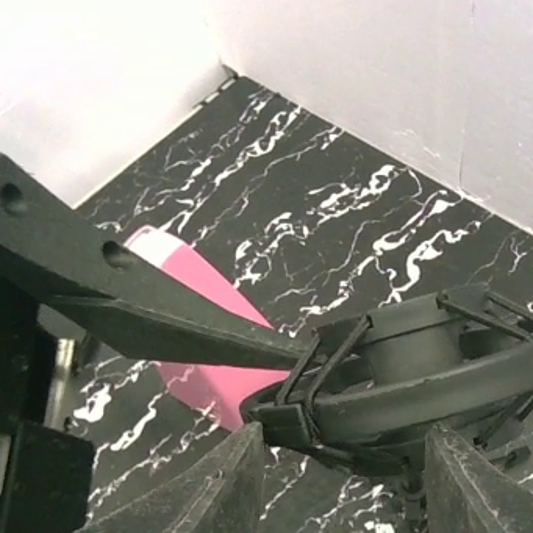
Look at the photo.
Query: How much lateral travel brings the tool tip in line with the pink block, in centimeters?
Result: left by 10
